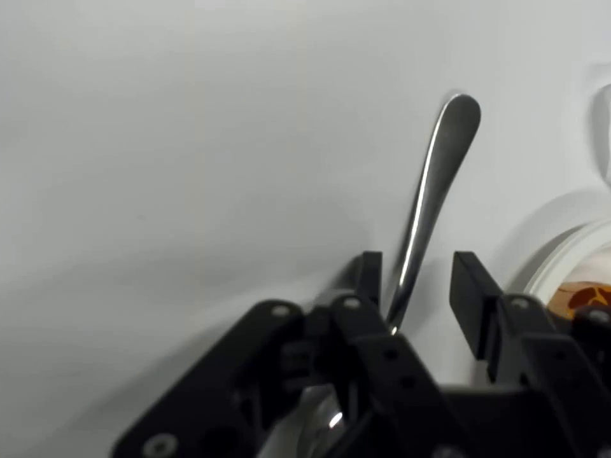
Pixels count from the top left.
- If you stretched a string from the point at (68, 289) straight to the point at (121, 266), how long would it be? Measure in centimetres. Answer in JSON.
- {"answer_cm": 1.5}
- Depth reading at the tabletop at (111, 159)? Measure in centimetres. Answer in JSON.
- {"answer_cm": 14.1}
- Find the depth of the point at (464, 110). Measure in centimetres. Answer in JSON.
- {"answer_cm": 18.5}
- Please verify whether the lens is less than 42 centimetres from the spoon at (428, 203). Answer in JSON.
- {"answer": true}
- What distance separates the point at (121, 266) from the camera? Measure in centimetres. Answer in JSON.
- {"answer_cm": 14.4}
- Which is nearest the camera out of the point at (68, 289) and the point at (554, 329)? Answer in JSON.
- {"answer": "point at (554, 329)"}
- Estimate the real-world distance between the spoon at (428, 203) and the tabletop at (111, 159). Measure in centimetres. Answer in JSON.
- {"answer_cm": 11.4}
